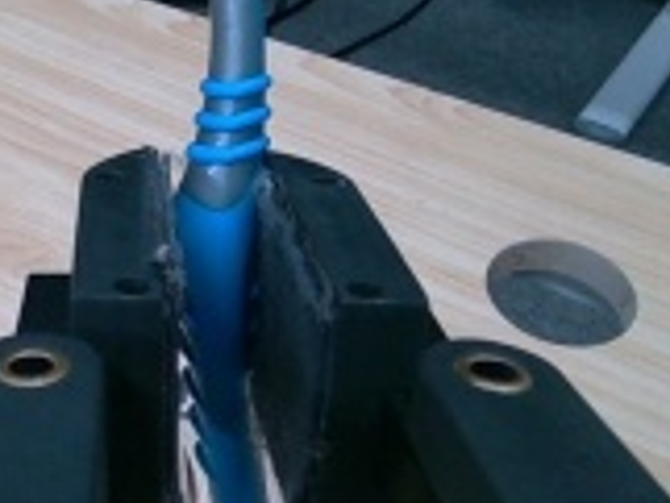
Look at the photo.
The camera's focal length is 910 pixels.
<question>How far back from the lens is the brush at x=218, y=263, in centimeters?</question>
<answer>Close to 9.7 cm.</answer>
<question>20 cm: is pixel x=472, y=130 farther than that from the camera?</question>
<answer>yes</answer>
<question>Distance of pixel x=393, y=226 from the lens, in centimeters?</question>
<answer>It's about 36.3 cm away.</answer>
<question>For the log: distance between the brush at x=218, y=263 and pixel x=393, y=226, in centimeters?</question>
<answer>Somewhere around 26.8 cm.</answer>
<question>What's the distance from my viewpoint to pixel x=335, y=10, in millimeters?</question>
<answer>Roughly 1692 mm from the viewpoint.</answer>
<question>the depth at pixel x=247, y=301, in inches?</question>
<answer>Somewhere near 4.0 in.</answer>
